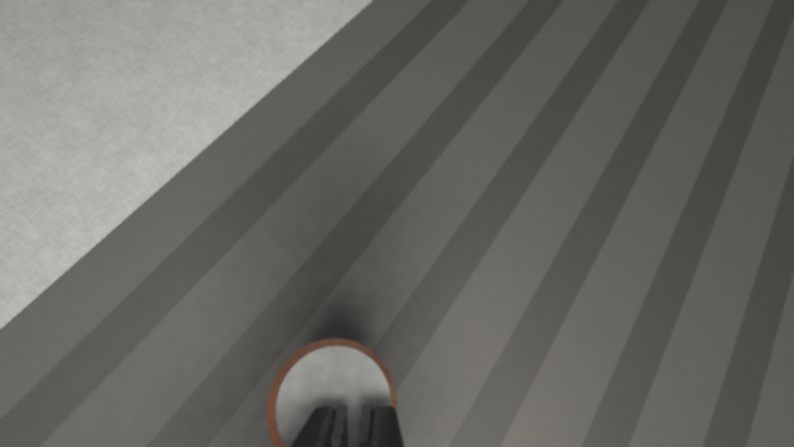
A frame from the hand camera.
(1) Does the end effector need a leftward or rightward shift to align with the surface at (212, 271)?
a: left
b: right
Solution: a: left
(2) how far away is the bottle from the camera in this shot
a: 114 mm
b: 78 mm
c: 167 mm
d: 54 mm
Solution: a: 114 mm
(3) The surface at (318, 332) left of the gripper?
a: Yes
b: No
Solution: a: Yes
